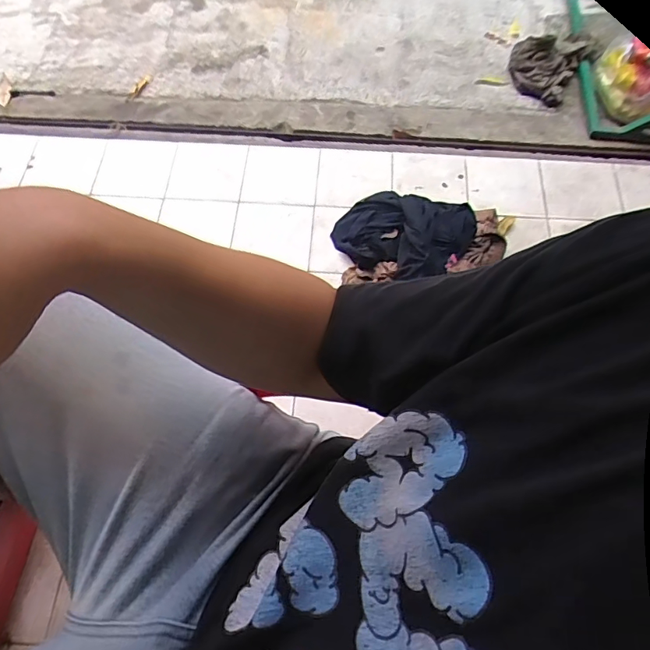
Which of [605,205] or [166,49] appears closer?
[605,205]

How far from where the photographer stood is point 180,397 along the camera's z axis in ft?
1.442

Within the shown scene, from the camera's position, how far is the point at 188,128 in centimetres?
150.3

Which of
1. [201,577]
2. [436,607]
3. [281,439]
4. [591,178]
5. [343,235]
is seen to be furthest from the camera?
[591,178]

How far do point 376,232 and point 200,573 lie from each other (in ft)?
3.081

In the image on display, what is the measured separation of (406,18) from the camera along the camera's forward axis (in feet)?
5.592

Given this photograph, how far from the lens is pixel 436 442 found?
29.4 centimetres

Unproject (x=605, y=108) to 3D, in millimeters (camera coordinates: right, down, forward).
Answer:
(834, -644, 1463)

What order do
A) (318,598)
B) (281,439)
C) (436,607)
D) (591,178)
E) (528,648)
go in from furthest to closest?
(591,178) > (281,439) > (318,598) > (436,607) > (528,648)

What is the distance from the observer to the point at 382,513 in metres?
0.310

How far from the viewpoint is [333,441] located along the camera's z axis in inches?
20.49

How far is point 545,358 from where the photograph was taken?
25.7 centimetres

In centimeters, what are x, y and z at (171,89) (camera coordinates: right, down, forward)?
(-50.8, -77.9, 162.3)

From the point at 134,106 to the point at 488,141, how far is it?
43.83 inches

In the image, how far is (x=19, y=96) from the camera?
1.613 meters

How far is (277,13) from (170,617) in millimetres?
1964

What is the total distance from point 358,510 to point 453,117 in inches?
58.03

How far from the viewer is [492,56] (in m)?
1.640

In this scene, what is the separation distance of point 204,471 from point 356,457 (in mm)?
168

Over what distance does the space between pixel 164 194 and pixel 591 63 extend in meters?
1.393

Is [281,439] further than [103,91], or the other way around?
[103,91]

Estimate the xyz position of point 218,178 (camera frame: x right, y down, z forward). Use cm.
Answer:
(-29.8, -41.1, 137.5)

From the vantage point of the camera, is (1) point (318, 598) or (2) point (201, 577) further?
(2) point (201, 577)
